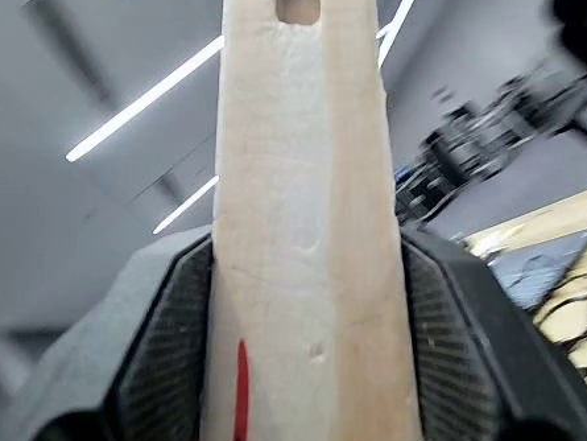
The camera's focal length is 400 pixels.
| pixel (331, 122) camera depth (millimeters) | 89 |
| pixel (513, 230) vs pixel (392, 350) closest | pixel (392, 350) |
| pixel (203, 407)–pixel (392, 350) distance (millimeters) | 36 |
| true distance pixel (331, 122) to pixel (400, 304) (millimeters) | 42 |
